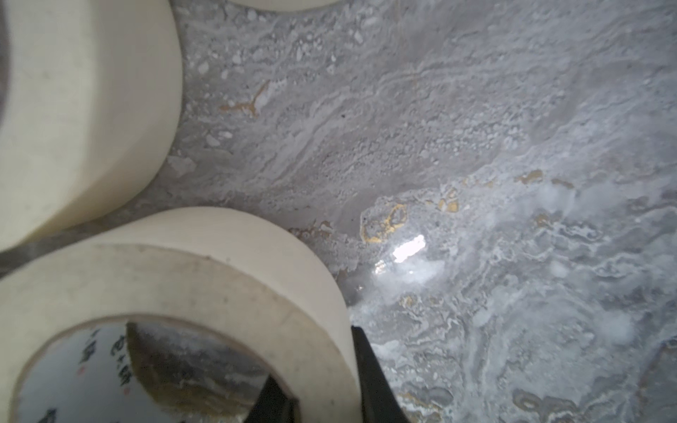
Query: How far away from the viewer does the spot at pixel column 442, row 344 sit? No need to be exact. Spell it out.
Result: Twelve centimetres.
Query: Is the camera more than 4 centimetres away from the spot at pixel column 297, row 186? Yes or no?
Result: Yes.
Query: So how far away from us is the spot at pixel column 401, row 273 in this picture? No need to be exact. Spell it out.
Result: Eleven centimetres.
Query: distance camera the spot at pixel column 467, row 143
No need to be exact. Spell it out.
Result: Ten centimetres.
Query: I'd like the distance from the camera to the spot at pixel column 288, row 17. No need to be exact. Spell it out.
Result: Eight centimetres.
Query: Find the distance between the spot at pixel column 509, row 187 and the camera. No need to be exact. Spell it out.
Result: Ten centimetres.
